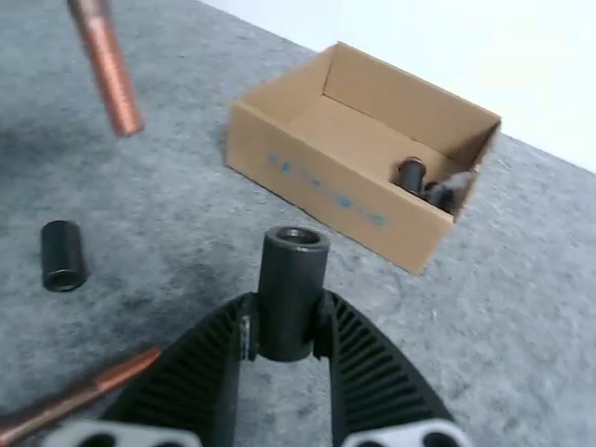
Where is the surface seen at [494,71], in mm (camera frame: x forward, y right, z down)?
(396, 175, -144)

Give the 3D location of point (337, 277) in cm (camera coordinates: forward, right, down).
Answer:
(24.8, 1.7, 3.2)

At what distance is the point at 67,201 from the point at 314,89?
21.6cm

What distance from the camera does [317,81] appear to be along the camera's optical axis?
36.4 cm

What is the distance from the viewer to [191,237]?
0.247 m

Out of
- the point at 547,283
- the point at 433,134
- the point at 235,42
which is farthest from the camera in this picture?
the point at 235,42

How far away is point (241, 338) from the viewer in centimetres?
10.4

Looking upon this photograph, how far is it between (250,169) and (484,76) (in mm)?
260

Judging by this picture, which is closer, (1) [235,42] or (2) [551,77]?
(2) [551,77]

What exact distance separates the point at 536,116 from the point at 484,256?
0.194 metres

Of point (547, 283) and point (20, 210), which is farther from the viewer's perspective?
point (547, 283)

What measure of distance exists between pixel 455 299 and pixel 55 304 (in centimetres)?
21.8

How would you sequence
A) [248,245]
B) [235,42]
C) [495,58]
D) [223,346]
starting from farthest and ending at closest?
1. [235,42]
2. [495,58]
3. [248,245]
4. [223,346]

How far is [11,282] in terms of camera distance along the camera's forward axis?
0.204m

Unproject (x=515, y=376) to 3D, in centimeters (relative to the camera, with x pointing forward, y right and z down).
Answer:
(22.8, 11.1, 8.2)

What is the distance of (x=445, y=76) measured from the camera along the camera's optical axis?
0.419m

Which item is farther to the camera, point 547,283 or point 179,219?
point 547,283

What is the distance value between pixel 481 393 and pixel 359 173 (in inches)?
5.21

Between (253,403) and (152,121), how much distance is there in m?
0.221

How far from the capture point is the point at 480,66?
40.0cm

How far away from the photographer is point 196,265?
23.3 cm

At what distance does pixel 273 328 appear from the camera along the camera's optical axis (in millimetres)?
111

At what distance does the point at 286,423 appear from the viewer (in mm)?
186
